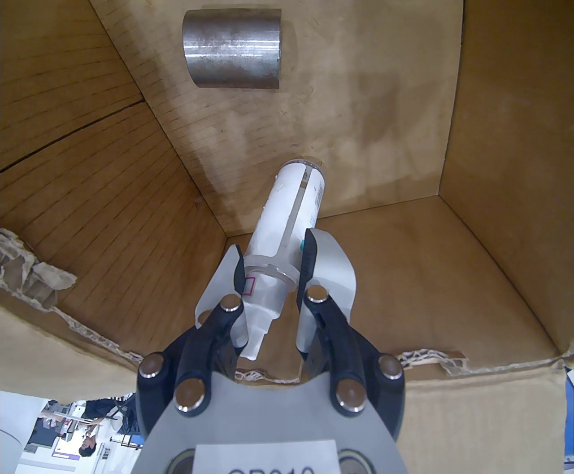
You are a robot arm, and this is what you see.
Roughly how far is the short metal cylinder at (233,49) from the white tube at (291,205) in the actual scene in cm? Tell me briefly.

About 9.1cm, straight-line.

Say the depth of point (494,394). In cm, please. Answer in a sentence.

That's 9.9cm.

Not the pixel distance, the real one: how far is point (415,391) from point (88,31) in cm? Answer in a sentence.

It comes to 28.2cm.

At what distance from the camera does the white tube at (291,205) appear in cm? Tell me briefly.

13.5cm or so.

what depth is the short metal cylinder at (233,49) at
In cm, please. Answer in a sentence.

I'd estimate 10.7cm.

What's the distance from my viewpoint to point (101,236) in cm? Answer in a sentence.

I'd estimate 11.6cm.

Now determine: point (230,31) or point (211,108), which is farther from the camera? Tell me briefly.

Point (211,108), I'd say.

